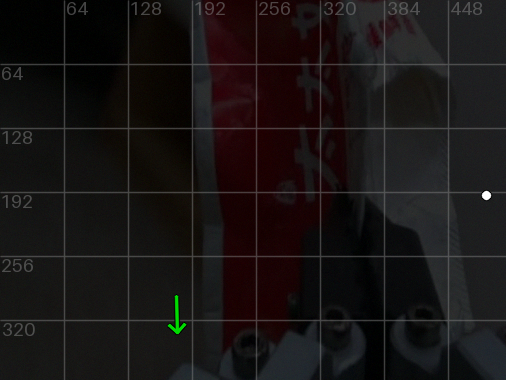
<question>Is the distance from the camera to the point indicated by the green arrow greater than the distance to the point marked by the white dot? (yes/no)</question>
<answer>no</answer>
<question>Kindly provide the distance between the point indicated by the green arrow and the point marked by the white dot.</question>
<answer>About 672 mm, straight-line.</answer>
